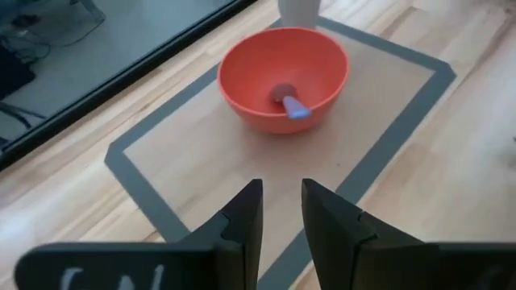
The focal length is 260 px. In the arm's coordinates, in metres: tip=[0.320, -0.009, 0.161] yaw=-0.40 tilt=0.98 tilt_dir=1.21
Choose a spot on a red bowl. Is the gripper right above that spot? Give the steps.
Red bowl: pixel (282, 76)
Going straight down, the gripper lands at: (284, 273)
Gap right in the image ≈ 0.012 m
Gap up in the image ≈ 0.252 m
Image right, in the arm's axes = (cos(yaw), sin(yaw)) = (cos(-0.40), sin(-0.40)) = (0.921, -0.389)
Image up, in the arm's axes = (-sin(yaw), cos(yaw)) = (0.389, 0.921)
Move = gap right * image right + gap up * image up = 0.012 * (0.921, -0.389) + 0.252 * (0.389, 0.921) = (0.109, 0.227) m
Goal = tip + move = (0.320, -0.009) + (0.109, 0.227) = (0.429, 0.218) m
Length of the move = sqrt(0.109^2 + 0.227^2) = 0.252 m
Lined up (within 0.02 m)? 0.252 >= 0.02, so no
